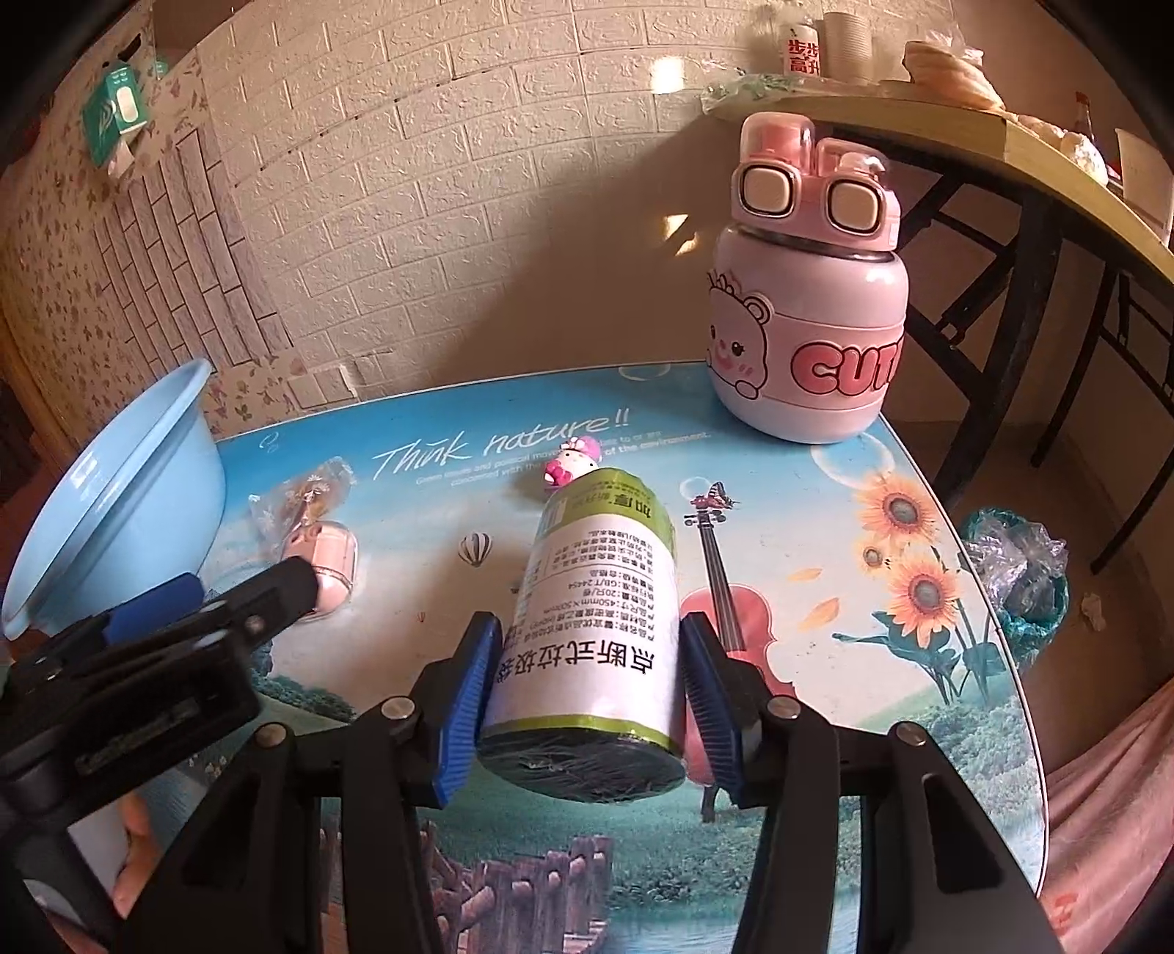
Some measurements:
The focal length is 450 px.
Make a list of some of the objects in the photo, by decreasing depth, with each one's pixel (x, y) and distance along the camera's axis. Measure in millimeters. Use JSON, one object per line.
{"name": "pink toy figurine", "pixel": [579, 456], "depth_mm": 201}
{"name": "pink water bottle", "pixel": [808, 282], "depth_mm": 152}

